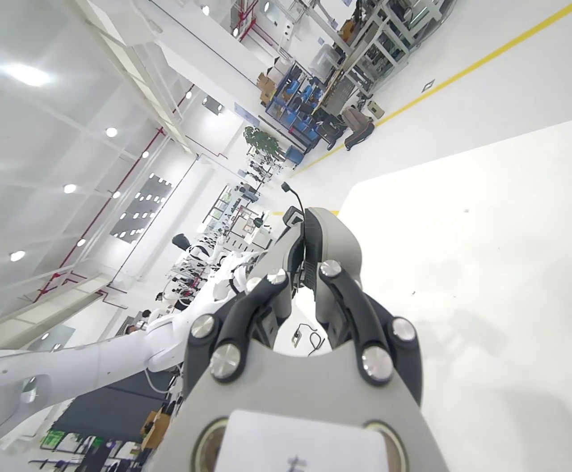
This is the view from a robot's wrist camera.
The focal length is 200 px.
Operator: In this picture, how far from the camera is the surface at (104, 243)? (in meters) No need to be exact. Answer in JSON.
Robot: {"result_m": 6.2}
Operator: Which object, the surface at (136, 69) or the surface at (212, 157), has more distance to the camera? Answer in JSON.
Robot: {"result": "surface at (212, 157)"}
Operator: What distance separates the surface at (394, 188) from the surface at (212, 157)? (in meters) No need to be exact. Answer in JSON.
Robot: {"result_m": 7.6}
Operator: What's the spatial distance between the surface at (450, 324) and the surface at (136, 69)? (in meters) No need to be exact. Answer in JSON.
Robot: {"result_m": 6.8}
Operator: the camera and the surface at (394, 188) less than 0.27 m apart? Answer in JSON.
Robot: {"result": false}
